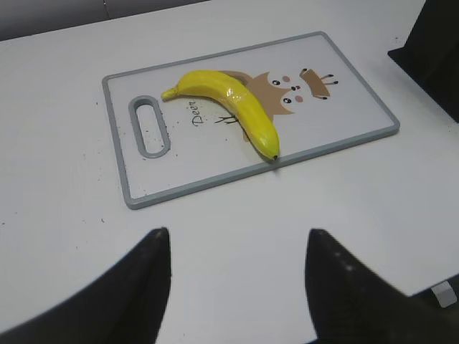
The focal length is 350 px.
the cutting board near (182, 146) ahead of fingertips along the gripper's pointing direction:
308 mm
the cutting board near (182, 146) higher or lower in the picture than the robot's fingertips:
Higher
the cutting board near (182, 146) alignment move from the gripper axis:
62 mm to the left, 68 mm down
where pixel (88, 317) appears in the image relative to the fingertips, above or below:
Below
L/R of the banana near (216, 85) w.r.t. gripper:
Left
